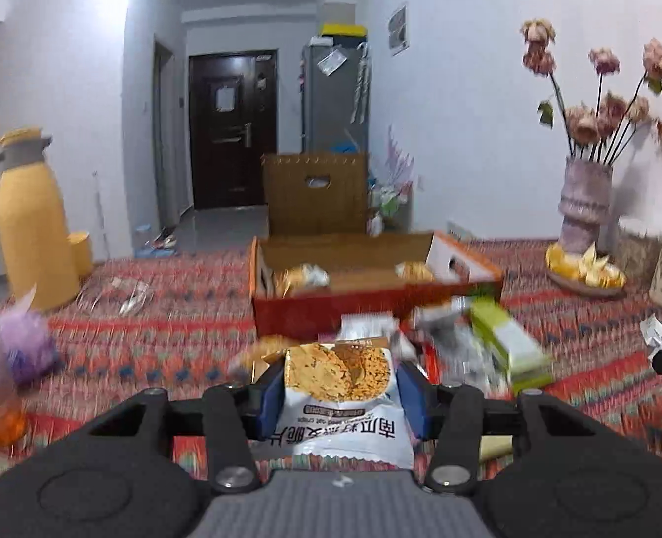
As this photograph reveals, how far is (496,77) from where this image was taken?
1210 mm

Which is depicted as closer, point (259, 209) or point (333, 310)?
point (333, 310)

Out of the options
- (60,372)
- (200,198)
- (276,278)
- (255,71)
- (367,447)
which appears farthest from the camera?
(200,198)

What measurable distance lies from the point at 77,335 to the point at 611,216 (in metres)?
1.167

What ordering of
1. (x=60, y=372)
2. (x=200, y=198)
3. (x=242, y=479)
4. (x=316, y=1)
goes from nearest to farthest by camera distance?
(x=242, y=479), (x=60, y=372), (x=316, y=1), (x=200, y=198)

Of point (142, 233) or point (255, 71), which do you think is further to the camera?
point (255, 71)

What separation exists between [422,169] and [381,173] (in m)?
0.820

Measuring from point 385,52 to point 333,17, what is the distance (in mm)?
1370

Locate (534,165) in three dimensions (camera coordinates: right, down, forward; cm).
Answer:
(68.5, -35.5, 107.8)

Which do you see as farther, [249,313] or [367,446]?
[249,313]

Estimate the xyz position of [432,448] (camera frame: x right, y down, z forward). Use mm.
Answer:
(85, 153, 280)

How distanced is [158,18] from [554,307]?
3999mm

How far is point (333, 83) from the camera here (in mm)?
2920

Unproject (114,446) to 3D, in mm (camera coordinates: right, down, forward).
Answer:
(-45, 36, 60)

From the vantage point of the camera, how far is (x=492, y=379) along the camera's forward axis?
321 millimetres

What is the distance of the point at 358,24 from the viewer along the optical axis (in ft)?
10.133

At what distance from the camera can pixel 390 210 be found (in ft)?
7.124

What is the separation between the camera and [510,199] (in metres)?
1.245

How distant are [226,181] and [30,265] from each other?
4529mm

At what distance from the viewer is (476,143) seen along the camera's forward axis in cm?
143.8

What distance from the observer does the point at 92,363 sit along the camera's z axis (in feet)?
1.247

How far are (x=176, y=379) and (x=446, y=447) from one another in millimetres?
367

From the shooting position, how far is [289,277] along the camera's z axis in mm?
578
